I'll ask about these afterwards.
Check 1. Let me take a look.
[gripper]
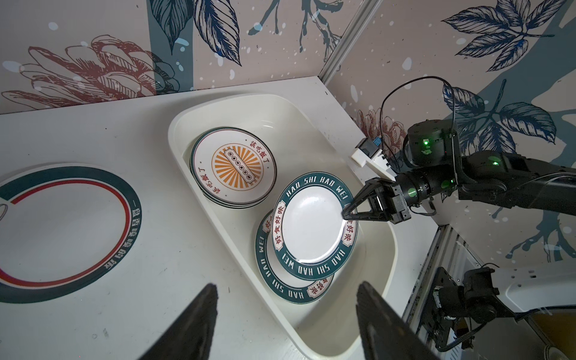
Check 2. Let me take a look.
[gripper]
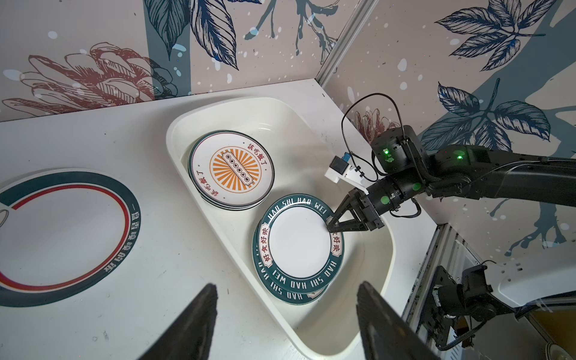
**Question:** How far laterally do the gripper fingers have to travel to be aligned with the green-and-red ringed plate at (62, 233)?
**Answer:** left: 31.6 cm

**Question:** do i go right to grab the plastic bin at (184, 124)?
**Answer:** no

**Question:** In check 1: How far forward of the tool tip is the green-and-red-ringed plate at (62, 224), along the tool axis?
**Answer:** 16.9 cm

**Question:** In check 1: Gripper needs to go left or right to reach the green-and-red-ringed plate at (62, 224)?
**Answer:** left

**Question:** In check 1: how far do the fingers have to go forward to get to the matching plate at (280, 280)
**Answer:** 19.0 cm

